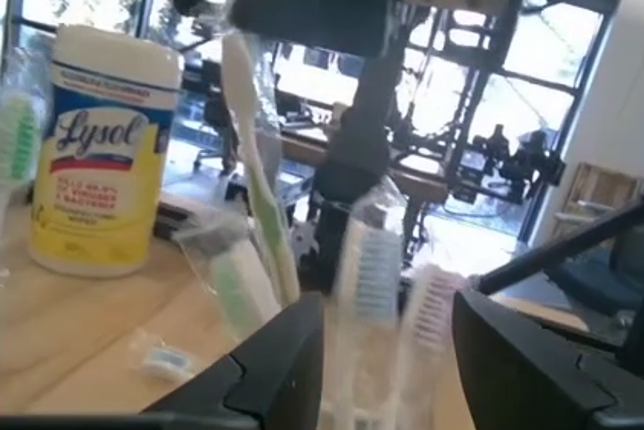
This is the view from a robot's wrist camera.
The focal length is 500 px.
After the wrist spins the camera 180 degrees about its viewing axis, where does the white lid appear, left or right? right
If a plan requires the white lid to be left of the gripper in the camera view, is that requirement met? yes
